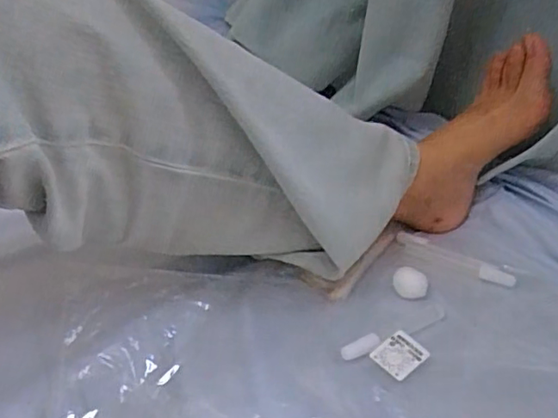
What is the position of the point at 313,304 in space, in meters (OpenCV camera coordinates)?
(0.028, 0.079, 0.479)

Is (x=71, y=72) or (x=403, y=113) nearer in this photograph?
(x=71, y=72)

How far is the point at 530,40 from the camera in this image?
0.523 m

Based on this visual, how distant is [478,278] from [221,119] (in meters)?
0.284

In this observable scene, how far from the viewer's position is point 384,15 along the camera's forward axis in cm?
61.9

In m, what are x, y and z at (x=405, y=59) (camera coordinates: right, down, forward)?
(0.134, -0.159, 0.611)

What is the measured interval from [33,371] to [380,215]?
0.954 ft

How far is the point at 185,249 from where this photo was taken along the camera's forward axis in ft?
1.463

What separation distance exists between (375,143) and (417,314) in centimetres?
15.0

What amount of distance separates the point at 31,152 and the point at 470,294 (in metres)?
0.375

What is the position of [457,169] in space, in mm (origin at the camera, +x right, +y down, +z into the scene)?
(175, -39, 564)

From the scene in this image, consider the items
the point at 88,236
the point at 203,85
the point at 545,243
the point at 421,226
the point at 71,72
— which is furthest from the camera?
the point at 421,226

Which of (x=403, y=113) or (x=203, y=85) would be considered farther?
(x=403, y=113)

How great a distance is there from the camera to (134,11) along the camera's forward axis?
33.1 centimetres

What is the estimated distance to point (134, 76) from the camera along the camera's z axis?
33.5 cm

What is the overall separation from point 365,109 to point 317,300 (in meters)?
0.270

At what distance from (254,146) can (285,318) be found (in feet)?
0.477

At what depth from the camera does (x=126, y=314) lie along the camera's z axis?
43.9 centimetres

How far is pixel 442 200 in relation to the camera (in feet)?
1.909

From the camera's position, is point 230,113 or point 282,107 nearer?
point 230,113

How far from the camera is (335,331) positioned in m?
0.453

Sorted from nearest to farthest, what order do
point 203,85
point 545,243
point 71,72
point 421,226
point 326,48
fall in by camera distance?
point 71,72 → point 203,85 → point 545,243 → point 421,226 → point 326,48

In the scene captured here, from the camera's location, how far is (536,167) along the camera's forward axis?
61.5 centimetres
